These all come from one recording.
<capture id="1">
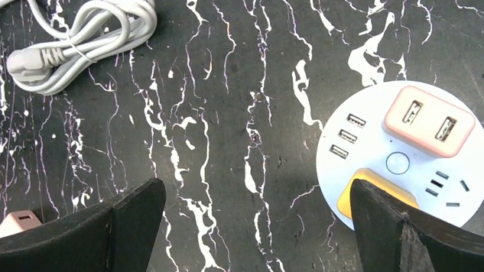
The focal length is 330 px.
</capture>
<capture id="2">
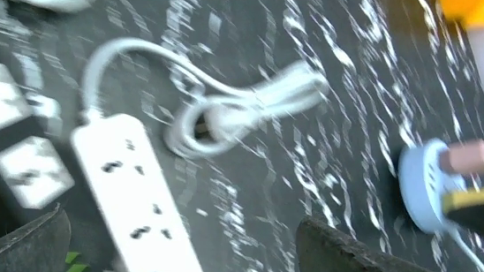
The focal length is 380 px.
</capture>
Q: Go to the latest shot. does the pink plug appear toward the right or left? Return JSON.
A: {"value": "right"}
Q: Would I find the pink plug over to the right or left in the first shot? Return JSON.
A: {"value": "right"}
